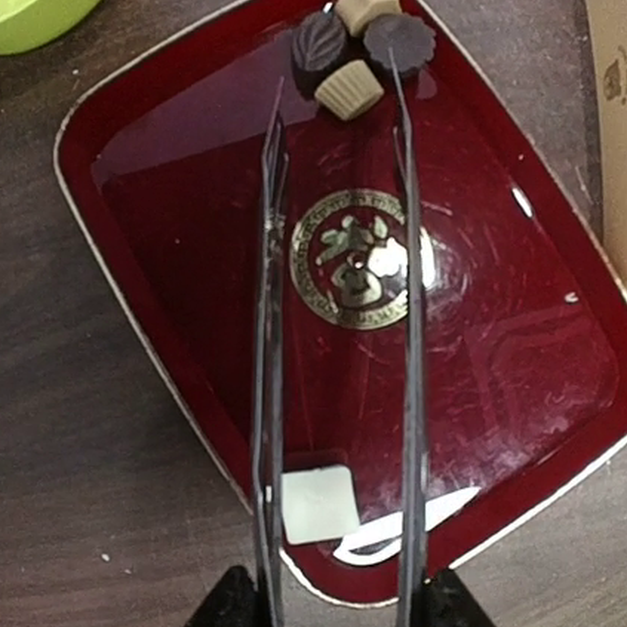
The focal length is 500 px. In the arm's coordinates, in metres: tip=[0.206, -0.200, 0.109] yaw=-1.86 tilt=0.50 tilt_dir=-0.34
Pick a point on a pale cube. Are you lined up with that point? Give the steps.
Pale cube: at (319, 503)
Going straight down, the gripper lands at: (332, 494)
Error right in the image ≈ -0.005 m
Error up in the image ≈ -0.004 m
Image right, in the arm's axes = (cos(yaw), sin(yaw)) = (cos(-1.86), sin(-1.86)) = (-0.285, -0.958)
Image up, in the arm's axes = (-sin(yaw), cos(yaw)) = (0.958, -0.285)
Move = error right × image right + error up × image up = -0.005 × (-0.285, -0.958) + (-0.004) × (0.958, -0.285) = (-0.002, 0.006) m
Goal = tip + move = (0.206, -0.200) + (-0.002, 0.006) = (0.204, -0.194) m
Length of the move = √((-0.002)² + 0.006²) = 0.006 m
Lined up (within 0.02 m)? 0.006 < 0.02, so yes
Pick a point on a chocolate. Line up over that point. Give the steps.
Chocolate: at (399, 39)
Going straight down, the gripper lands at: (332, 494)
Error right in the image ≈ 0.025 m
Error up in the image ≈ 0.175 m
Image right, in the arm's axes = (cos(yaw), sin(yaw)) = (cos(-1.86), sin(-1.86)) = (-0.285, -0.958)
Image up, in the arm's axes = (-sin(yaw), cos(yaw)) = (0.958, -0.285)
Move = error right × image right + error up × image up = 0.025 × (-0.285, -0.958) + 0.175 × (0.958, -0.285) = (0.161, -0.074) m
Goal = tip + move = (0.206, -0.200) + (0.161, -0.074) = (0.367, -0.274) m
Length of the move = √(0.161² + (-0.074)²) = 0.177 m
Lined up to begin with (within 0.02 m)? 0.177 ≥ 0.02, so no
